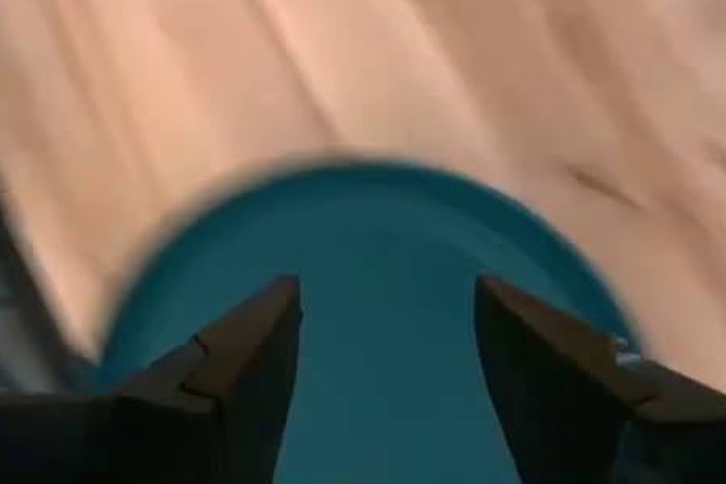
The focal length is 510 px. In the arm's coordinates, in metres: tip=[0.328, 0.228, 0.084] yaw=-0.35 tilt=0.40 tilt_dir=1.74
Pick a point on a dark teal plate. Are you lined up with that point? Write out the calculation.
Dark teal plate: at (388, 233)
Where the gripper would land: (415, 247)
Offset right in the image: about -0.010 m
Offset up in the image: about 0.005 m
Image right, in the arm's axes = (cos(yaw), sin(yaw)) = (cos(-0.35), sin(-0.35)) = (0.939, -0.343)
Image up, in the arm's axes = (-sin(yaw), cos(yaw)) = (0.343, 0.939)
Move = offset right * image right + offset up * image up = -0.010 * (0.939, -0.343) + 0.005 * (0.343, 0.939) = (-0.008, 0.008) m
New position = tip + move = (0.328, 0.228) + (-0.008, 0.008) = (0.320, 0.236) m
Distance to move = sqrt((-0.008)^2 + 0.008^2) = 0.011 m
Lined up (within 0.02 m)? 0.011 < 0.02, so yes
